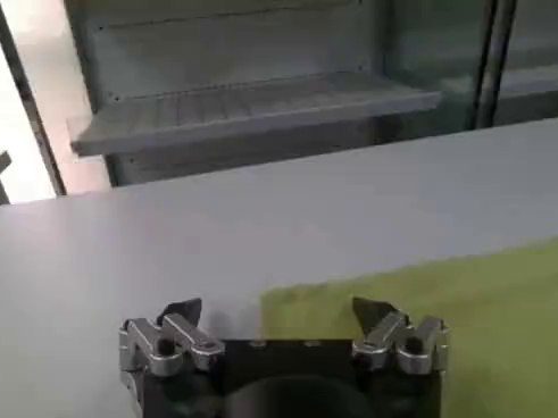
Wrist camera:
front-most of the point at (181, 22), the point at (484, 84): the point at (484, 84)
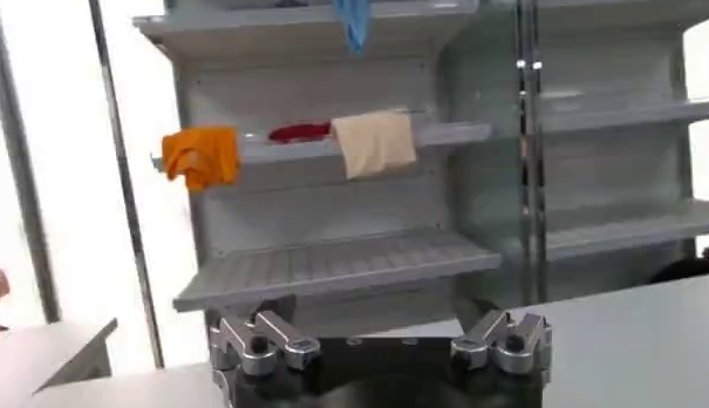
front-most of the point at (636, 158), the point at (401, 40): the point at (401, 40)
